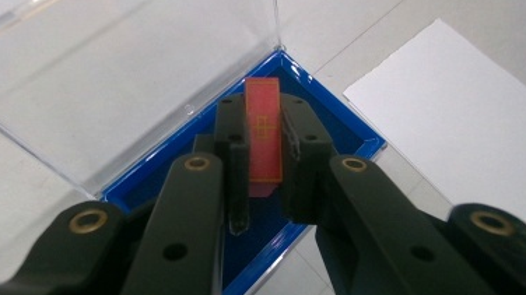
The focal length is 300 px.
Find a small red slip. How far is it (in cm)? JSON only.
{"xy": [263, 109], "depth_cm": 10.7}
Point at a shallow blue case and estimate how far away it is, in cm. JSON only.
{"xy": [253, 249], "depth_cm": 14.6}
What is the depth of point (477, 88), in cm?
20.0
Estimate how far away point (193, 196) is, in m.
0.07
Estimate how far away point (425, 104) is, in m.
0.19
